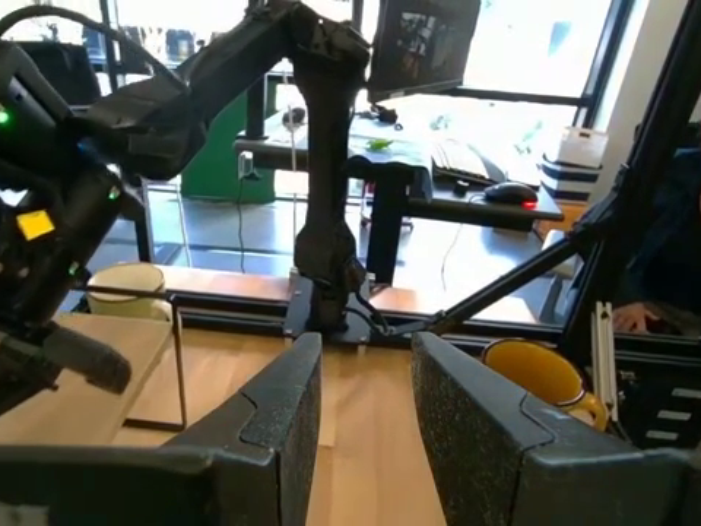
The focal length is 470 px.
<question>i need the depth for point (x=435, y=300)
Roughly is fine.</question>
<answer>~80 cm.</answer>
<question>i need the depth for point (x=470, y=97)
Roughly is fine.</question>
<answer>~340 cm.</answer>
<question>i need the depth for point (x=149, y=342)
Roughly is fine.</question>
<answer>~43 cm.</answer>
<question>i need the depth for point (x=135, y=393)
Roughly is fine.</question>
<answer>~38 cm.</answer>
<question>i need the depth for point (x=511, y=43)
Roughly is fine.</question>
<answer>~325 cm.</answer>
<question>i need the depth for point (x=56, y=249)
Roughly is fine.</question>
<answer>~28 cm.</answer>
